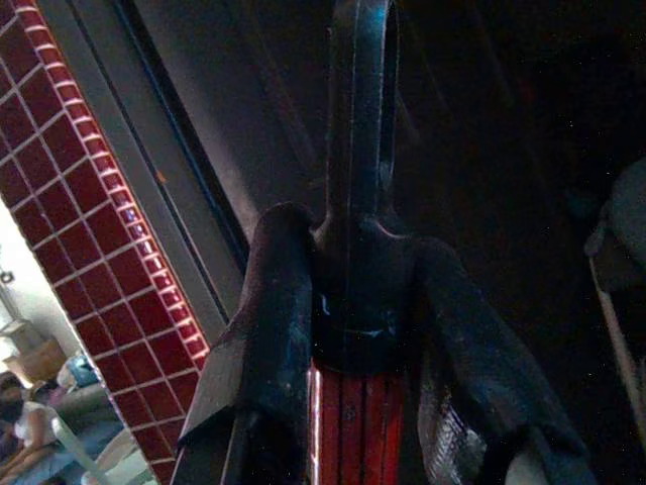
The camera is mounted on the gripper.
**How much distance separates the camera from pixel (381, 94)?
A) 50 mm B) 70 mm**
B

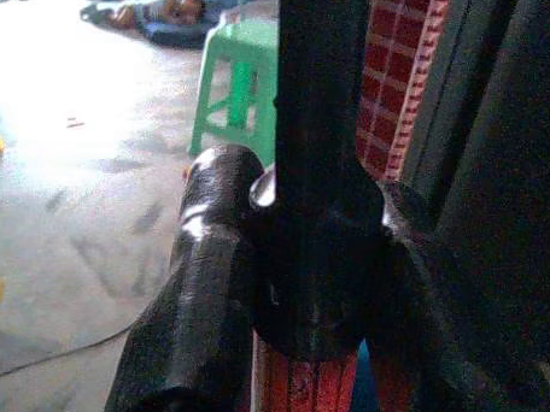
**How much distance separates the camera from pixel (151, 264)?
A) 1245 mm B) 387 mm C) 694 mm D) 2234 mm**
A

